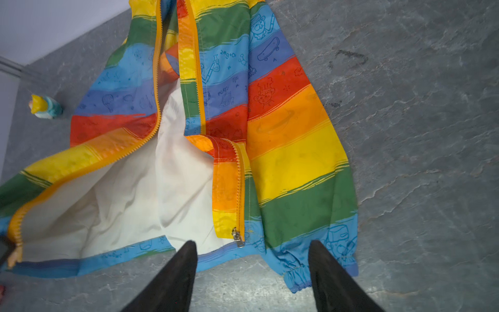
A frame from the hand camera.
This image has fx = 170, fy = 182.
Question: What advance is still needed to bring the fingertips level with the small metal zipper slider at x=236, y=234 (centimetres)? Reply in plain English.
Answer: The axial distance from the jaws to the small metal zipper slider at x=236, y=234 is 7.5 centimetres.

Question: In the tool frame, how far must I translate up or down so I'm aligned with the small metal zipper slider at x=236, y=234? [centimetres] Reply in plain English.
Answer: The TCP, moving up or down in the gripper's frame to center on the small metal zipper slider at x=236, y=234, needs to go 8.0 centimetres down.

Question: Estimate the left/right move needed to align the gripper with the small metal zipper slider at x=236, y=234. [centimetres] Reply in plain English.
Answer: The lateral offset of the small metal zipper slider at x=236, y=234 from the gripper fingertips is 1.5 centimetres left.

